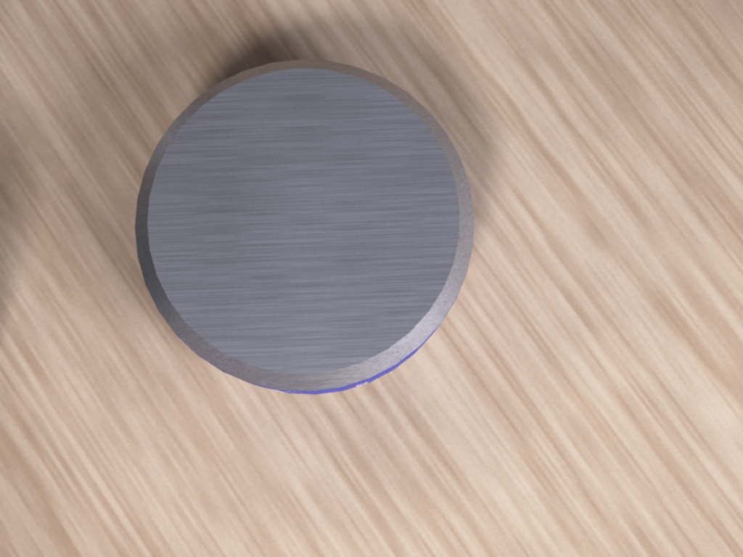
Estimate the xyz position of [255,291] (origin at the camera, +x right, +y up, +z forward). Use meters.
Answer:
(-0.028, -0.003, 0.223)

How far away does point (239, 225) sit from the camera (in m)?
0.225

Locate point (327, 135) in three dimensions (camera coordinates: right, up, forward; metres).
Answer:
(-0.011, 0.036, 0.229)

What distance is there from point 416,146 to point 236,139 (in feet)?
0.147

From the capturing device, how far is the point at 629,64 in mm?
269

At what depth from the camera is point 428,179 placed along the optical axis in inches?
8.95

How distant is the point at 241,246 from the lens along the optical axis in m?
0.224

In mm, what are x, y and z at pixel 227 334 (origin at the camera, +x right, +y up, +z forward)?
(-35, -14, 221)

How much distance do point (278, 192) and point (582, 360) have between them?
0.319 ft

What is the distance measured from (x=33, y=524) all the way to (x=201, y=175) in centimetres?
10.6

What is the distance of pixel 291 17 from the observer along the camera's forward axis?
27.1 centimetres

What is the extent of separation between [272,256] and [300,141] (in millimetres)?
30

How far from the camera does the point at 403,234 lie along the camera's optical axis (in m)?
0.225

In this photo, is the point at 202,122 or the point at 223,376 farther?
the point at 223,376

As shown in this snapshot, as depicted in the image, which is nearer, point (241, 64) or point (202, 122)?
point (202, 122)

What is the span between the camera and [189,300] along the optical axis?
0.729 ft

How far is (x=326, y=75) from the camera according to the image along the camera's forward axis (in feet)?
0.759

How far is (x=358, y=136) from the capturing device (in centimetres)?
22.9

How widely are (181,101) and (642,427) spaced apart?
16.0 centimetres

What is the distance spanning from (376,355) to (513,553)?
0.072m

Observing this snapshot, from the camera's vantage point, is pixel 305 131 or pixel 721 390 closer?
pixel 305 131
